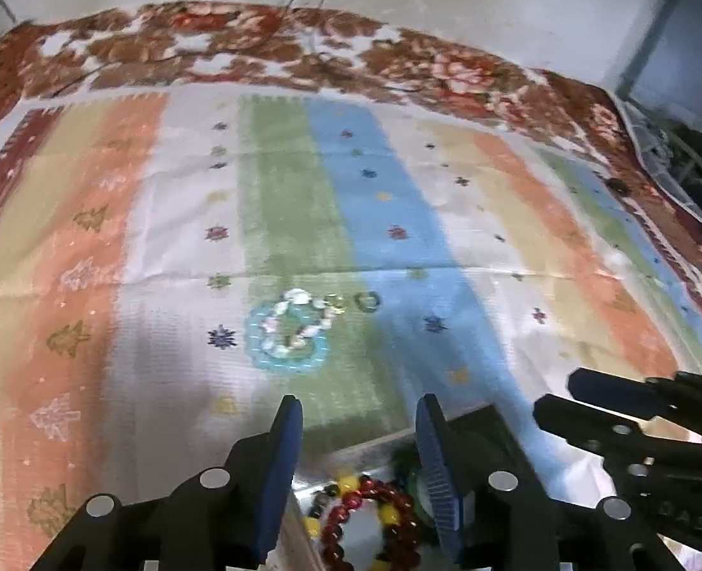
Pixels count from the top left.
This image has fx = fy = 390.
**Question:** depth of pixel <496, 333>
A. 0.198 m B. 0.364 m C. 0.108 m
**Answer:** B

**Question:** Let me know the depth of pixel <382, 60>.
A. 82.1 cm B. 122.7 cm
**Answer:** A

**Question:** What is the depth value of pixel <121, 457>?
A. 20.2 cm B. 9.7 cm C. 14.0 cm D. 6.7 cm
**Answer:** A

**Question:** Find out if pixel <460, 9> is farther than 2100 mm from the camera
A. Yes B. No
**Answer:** B

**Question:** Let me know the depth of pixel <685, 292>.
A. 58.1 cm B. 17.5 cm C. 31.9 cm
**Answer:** A

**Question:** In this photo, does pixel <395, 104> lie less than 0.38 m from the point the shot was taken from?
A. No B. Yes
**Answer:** A

